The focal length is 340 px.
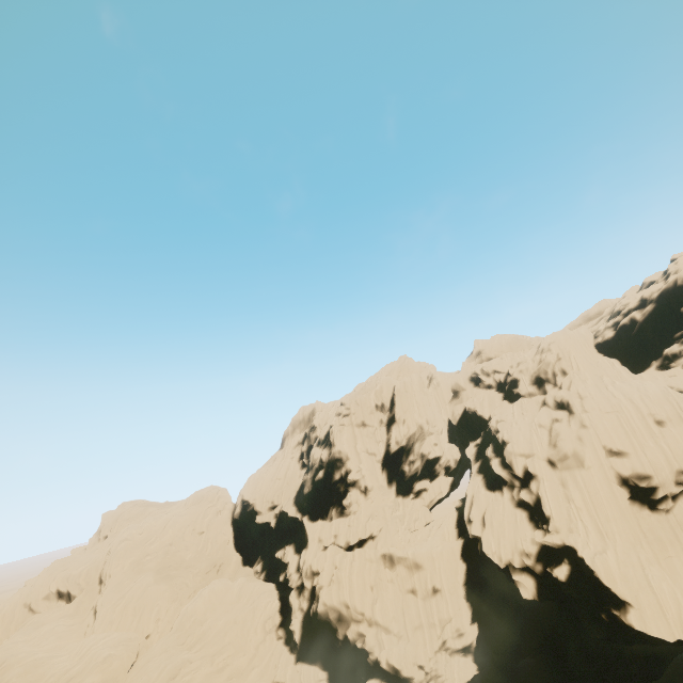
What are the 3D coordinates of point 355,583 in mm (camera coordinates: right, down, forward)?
(1719, 28843, 40750)

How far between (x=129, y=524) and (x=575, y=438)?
2985 inches

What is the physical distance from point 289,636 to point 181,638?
45.2ft

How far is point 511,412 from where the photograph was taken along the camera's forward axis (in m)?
50.7

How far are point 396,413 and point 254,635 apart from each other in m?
35.3

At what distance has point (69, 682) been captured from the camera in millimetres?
37406

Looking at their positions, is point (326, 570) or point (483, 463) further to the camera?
point (483, 463)

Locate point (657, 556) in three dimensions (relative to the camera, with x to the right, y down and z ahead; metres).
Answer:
(28.93, 19.66, 31.22)

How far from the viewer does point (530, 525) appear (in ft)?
124

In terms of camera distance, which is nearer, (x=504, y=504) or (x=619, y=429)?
(x=619, y=429)

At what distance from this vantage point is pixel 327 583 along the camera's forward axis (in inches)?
1630

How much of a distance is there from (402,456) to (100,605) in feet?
159

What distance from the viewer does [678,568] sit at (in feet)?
99.5

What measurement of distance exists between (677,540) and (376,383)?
119 feet

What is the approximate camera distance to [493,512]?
42094mm

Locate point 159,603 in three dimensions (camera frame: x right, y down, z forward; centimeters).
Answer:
(-2626, 3781, 4928)

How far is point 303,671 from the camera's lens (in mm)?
41000

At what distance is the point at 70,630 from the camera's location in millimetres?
47688

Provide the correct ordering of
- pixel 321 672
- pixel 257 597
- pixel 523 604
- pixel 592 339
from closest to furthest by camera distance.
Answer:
pixel 523 604, pixel 321 672, pixel 257 597, pixel 592 339

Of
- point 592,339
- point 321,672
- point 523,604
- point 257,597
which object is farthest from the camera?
point 592,339

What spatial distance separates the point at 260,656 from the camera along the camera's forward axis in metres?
44.1

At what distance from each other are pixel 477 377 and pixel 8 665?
2972 inches

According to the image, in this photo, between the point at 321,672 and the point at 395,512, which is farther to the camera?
the point at 395,512
